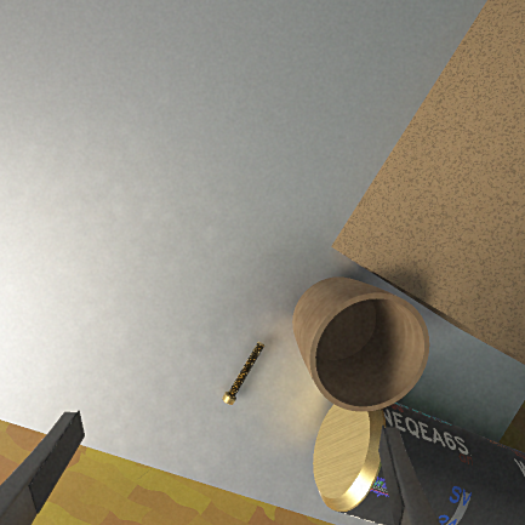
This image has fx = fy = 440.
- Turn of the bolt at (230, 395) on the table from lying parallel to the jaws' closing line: 61 degrees
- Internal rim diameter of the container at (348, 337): 4.4cm
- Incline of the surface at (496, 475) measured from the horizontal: 46 degrees
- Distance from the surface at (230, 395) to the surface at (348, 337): 6.2cm
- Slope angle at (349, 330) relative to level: 0 degrees
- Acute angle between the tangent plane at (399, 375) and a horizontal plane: 88 degrees
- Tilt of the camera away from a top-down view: 14 degrees
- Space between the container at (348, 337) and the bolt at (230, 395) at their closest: 1.5cm
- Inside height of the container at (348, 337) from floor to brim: 4.0cm
